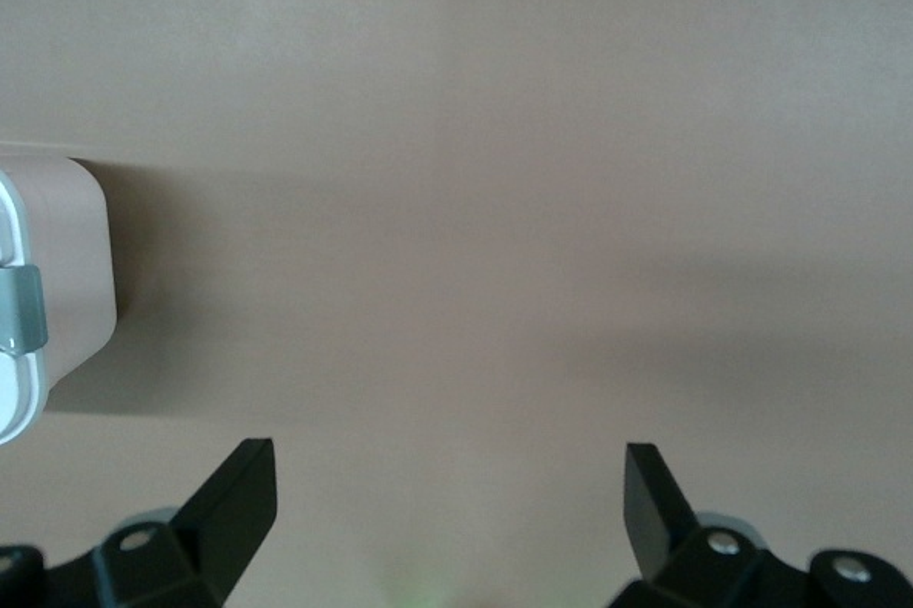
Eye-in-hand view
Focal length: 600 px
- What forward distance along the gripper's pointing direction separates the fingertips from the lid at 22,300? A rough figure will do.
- Around 26 centimeters to go.
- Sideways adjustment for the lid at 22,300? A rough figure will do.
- From here, 33 centimeters to the left.
